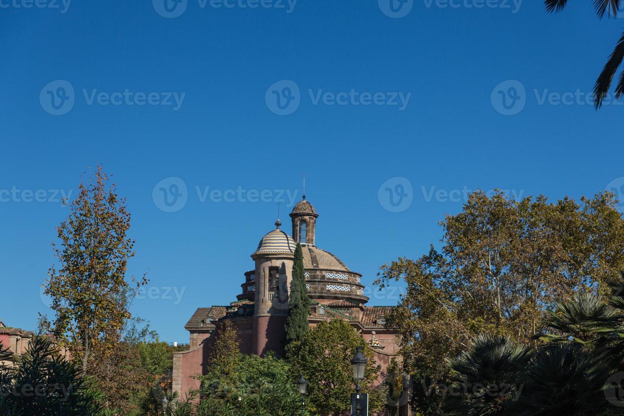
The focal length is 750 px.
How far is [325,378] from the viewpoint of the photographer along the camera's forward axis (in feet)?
131

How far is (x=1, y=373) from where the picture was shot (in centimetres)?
1045

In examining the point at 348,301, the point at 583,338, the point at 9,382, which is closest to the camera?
the point at 9,382

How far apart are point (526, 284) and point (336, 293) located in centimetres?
2776

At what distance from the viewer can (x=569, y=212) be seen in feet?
96.6

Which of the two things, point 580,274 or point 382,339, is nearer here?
point 580,274

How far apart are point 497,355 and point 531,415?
3.30 metres

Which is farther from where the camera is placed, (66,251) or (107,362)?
(107,362)

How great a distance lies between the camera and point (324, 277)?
181 ft

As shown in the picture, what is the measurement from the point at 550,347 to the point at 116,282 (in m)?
12.0

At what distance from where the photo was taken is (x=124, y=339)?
42.2 meters

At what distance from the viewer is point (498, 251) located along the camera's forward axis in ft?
93.8

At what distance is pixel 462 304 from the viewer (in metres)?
29.6

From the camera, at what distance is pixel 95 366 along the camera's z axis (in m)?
24.4

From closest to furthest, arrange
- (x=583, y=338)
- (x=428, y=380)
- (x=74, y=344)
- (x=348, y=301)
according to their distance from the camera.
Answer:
(x=583, y=338)
(x=74, y=344)
(x=428, y=380)
(x=348, y=301)

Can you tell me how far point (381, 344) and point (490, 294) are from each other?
916 inches

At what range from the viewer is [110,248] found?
808 inches

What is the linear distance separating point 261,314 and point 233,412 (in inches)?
1211

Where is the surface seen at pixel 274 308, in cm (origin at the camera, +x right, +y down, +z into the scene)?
(-229, 614, 4553)

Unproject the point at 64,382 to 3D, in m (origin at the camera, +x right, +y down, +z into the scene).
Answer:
(-3.51, 2.48, 10.62)

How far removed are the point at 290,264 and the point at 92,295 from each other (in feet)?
88.6

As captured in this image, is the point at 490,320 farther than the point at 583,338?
Yes

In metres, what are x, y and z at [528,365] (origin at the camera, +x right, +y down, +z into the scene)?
(3.84, 2.80, 13.26)
